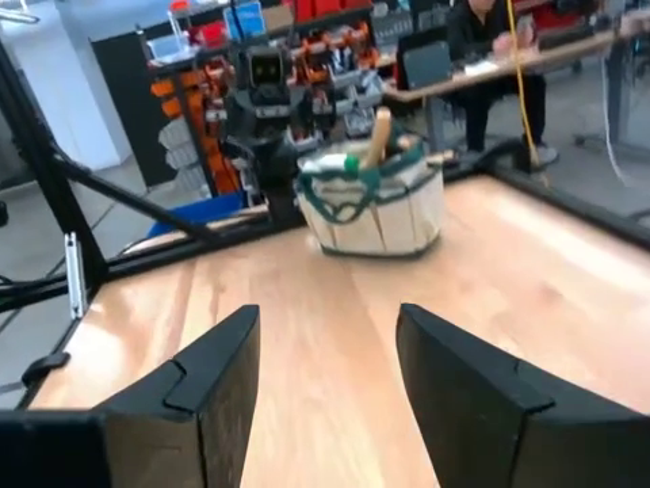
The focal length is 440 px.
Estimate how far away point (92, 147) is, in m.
5.389
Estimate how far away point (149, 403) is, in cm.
6.0
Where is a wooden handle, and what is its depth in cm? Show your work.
Position in the image: (382, 128)
Edge pixels: (369, 167), (388, 109)
Size in pixels = √((388 - 369)² + (167 - 109)²) = 61 px
Actual size ≈ 7.6 cm
Distance = focal length × actual size / size in pixels = 440 × 7.6 / 61 = 54.8 cm
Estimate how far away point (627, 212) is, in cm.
216.6
